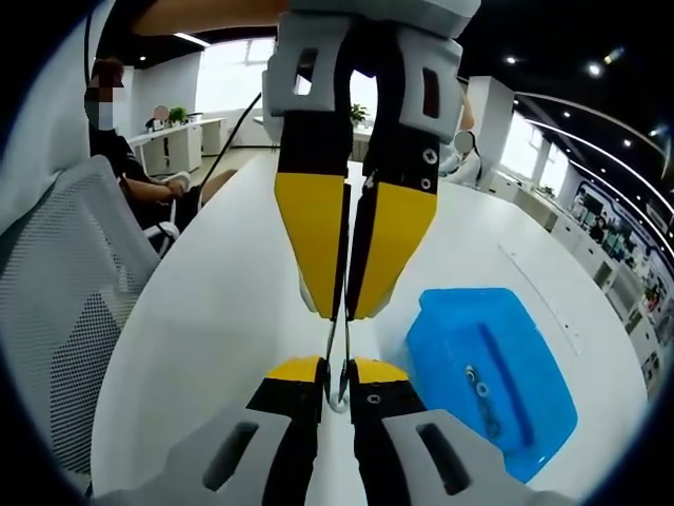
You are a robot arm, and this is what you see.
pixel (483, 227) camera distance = 445mm.
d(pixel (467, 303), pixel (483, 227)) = 373mm.
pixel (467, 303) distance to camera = 173mm.
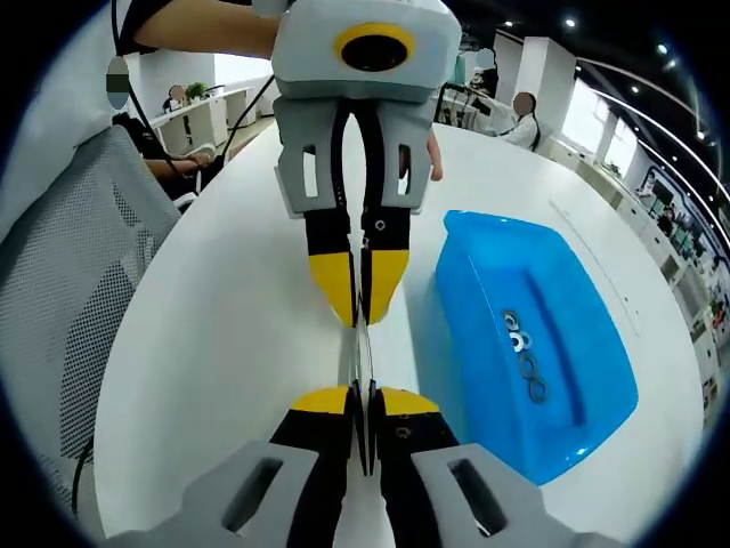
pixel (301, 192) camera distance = 107mm.
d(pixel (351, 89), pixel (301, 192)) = 55mm.
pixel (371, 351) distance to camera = 138mm.
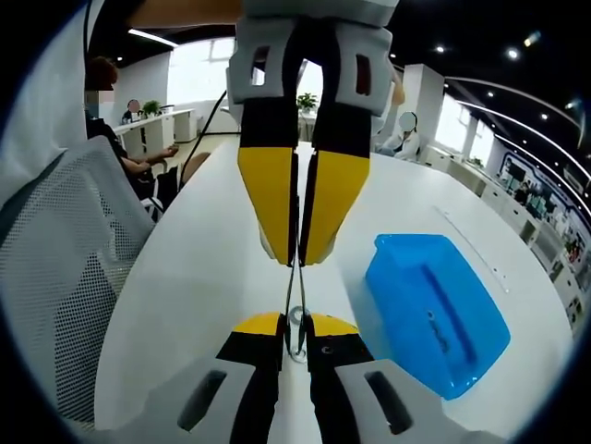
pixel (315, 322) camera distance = 93mm.
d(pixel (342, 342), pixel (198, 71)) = 5091mm.
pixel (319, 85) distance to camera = 3053mm.
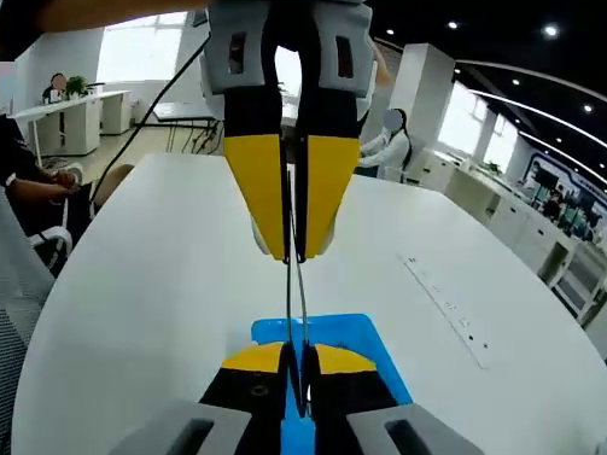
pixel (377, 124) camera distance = 4179mm.
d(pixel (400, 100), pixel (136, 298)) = 4659mm.
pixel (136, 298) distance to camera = 245mm.
